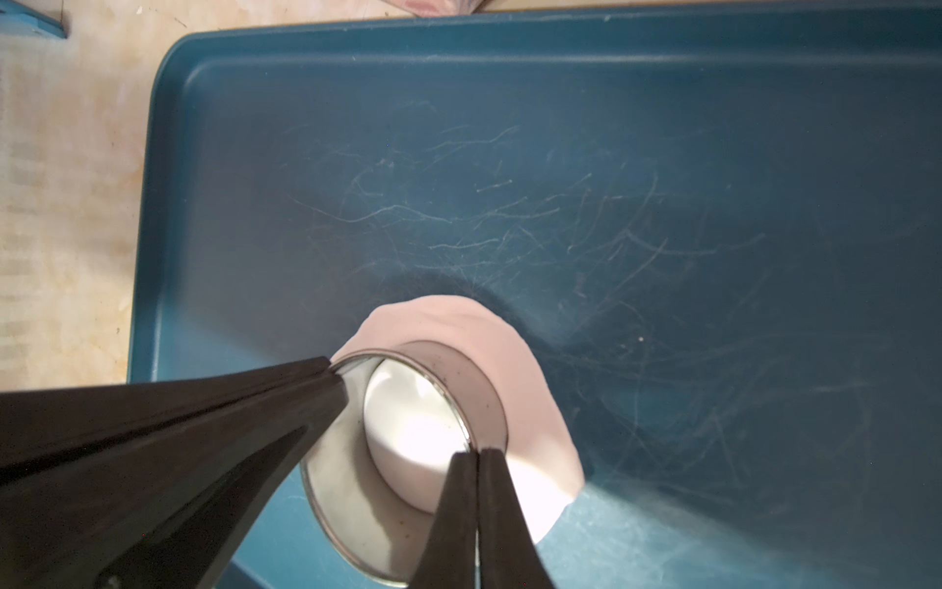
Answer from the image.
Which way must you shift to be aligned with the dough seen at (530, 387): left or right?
right

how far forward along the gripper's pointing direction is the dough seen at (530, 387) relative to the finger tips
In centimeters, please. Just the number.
2.7

